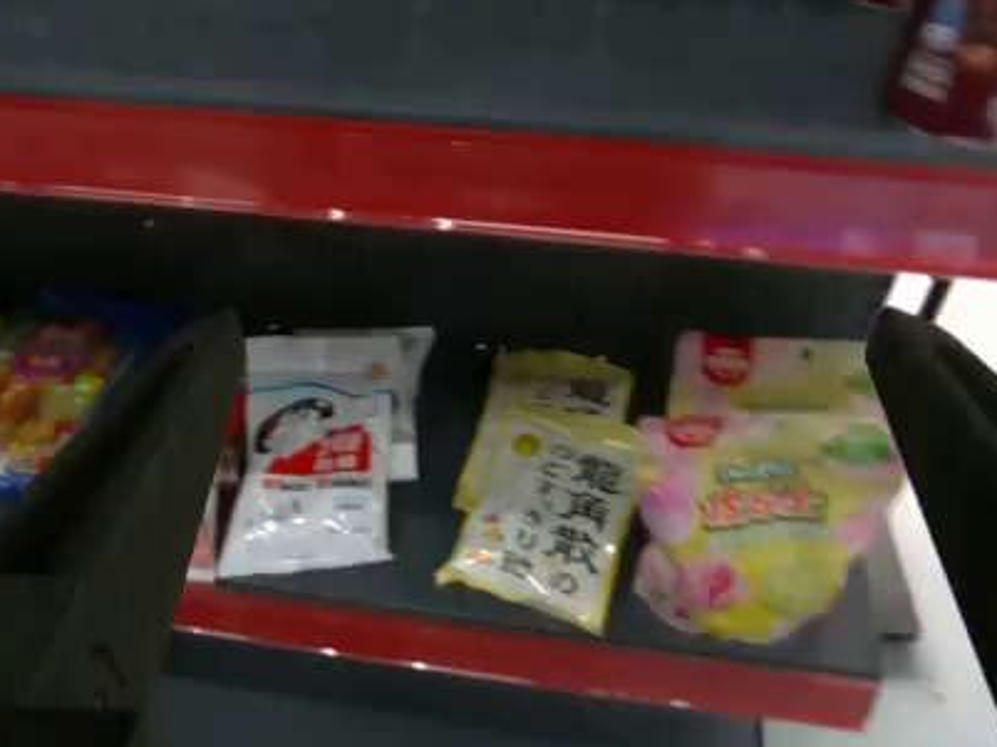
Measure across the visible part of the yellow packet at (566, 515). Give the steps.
True size ≈ 12.3 cm
Opposite edges: (482, 488), (626, 535)
Size in pixels = √((626 − 482)² + (535 − 488)²) = 151 px
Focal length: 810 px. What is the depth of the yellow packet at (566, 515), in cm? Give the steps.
Depth = focal length × true size / size in pixels = 810 × 12.3 / 151 = 66.0 cm
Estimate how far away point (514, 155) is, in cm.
30.4
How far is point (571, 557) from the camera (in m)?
0.64
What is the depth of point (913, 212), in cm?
29.8
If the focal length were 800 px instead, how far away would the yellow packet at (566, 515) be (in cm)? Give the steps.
Depth = focal length × true size / size in pixels = 800 × 12.3 / 151 = 65.2 cm
